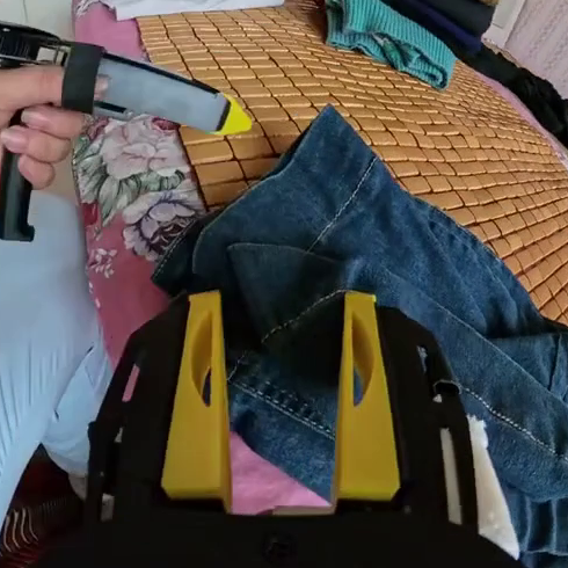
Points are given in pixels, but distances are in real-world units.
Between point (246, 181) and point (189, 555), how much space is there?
253 millimetres

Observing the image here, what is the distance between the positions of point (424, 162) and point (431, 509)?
0.38 meters

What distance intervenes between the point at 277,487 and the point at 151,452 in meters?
0.13

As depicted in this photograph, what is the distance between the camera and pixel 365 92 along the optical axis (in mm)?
406

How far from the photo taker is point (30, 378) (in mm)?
208

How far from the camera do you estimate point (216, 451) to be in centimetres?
6.4

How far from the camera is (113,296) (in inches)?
8.42

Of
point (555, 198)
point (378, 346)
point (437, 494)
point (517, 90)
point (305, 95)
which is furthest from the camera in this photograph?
point (517, 90)

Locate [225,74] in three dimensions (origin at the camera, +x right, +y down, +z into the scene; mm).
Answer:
(-68, -244, 336)

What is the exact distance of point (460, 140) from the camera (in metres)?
0.41

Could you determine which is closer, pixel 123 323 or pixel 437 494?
pixel 437 494

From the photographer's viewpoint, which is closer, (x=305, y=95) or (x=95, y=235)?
(x=95, y=235)

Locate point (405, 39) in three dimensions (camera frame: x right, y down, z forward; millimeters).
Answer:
(196, -397, 427)

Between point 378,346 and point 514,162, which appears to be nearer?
point 378,346

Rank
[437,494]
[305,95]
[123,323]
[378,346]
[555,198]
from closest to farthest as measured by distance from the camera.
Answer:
[437,494] → [378,346] → [123,323] → [305,95] → [555,198]

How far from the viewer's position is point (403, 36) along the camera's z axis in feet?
1.40

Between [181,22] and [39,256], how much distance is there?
42.6 cm

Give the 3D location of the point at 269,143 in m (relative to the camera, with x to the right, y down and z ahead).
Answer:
(-0.013, -0.130, 0.287)

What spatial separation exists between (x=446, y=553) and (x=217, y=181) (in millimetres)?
256

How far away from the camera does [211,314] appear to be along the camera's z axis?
103 millimetres

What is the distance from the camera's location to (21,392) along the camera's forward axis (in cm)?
20.1

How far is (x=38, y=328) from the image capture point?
213 mm

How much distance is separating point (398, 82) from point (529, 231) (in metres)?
0.31
